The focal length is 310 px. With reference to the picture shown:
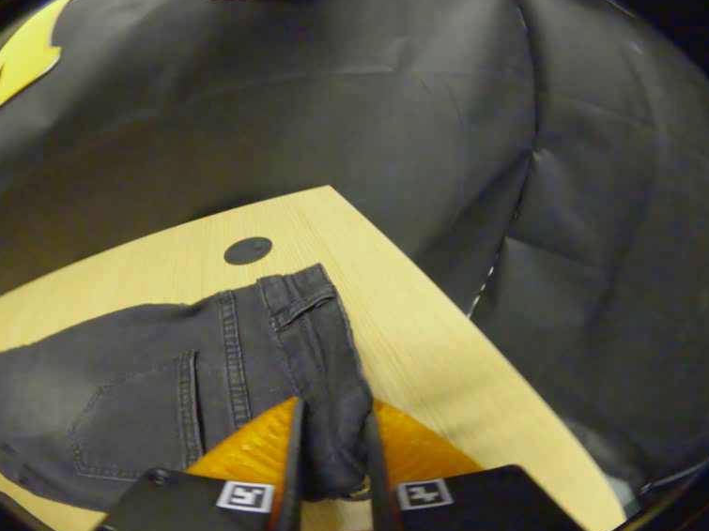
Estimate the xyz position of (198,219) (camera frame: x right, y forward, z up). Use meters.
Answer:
(-0.236, 0.409, 0.082)

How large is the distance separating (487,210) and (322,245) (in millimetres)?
400

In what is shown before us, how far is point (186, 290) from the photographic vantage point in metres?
0.26

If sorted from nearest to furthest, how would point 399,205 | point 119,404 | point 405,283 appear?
point 119,404, point 405,283, point 399,205

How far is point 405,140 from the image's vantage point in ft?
1.45

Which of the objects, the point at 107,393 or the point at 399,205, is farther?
the point at 399,205

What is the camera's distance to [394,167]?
464 mm

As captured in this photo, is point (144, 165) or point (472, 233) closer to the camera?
point (144, 165)

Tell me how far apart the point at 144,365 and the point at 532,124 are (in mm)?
713

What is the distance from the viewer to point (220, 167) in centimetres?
37.7

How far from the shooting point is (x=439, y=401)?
15.1 centimetres

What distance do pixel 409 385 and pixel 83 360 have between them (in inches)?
10.35

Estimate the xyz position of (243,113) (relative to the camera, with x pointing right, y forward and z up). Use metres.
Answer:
(-0.144, 0.340, 0.239)

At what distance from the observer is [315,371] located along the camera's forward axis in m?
0.16

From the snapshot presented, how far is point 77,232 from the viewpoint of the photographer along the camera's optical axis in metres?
0.31

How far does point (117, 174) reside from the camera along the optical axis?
29.8 centimetres

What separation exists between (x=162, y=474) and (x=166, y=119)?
0.42 m

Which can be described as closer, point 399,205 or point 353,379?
point 353,379

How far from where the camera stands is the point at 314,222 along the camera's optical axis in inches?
14.19

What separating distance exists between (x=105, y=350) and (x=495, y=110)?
0.66 metres

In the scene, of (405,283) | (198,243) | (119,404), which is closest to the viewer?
(119,404)

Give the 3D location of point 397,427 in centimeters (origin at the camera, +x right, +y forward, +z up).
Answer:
(1.9, 10.3, -7.3)

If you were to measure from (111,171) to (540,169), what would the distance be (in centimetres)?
73.9
